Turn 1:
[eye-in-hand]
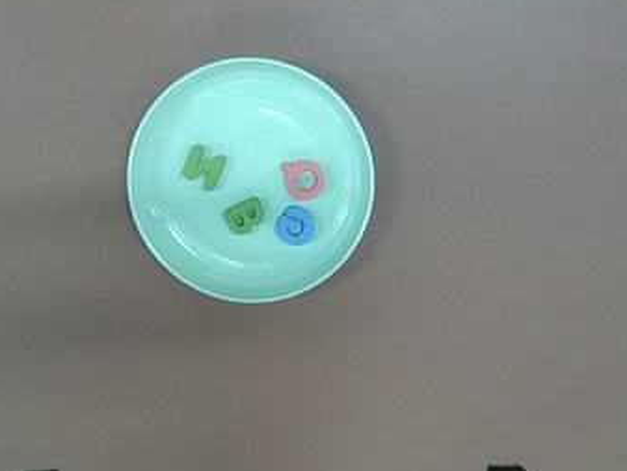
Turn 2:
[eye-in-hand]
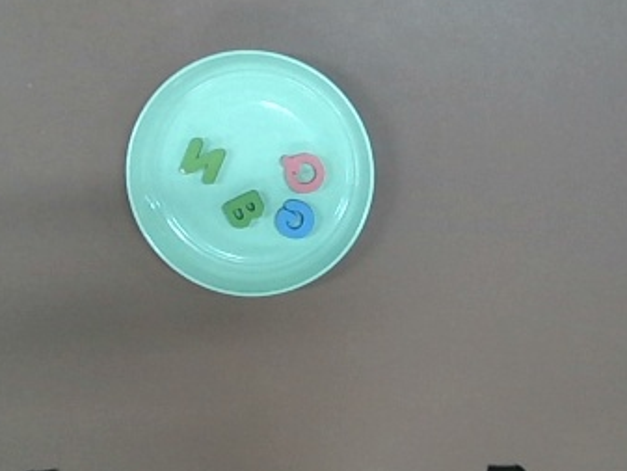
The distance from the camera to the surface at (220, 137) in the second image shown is 59.0 cm.
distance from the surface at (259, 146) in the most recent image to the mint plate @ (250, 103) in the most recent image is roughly 3.5 cm
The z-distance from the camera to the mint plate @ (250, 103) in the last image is 58.3 cm.
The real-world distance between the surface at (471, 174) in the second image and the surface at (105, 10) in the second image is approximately 32.6 cm.
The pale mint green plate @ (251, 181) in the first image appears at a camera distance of 59.8 cm.
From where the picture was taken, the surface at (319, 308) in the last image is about 62.4 cm away.
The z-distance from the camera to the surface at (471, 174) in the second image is 59.5 cm.
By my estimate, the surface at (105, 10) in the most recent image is 57.4 cm from the camera.
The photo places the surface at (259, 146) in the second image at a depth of 59.1 cm.
